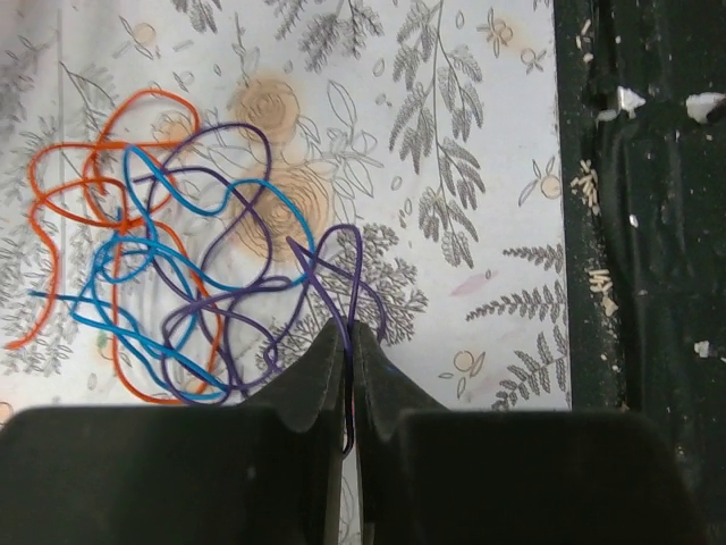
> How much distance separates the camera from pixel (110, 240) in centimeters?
Roughly 18.0 centimetres from the viewpoint.
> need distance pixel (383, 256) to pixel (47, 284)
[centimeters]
13.9 centimetres
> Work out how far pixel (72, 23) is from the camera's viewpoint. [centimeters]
Looks like 19.0 centimetres.
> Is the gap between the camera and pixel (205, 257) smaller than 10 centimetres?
No.
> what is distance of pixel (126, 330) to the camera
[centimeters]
Around 17.5 centimetres.
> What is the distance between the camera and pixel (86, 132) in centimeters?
Estimated at 18.6 centimetres.
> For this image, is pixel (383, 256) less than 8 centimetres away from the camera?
No.
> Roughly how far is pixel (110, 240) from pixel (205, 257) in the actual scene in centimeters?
Around 4.1 centimetres.
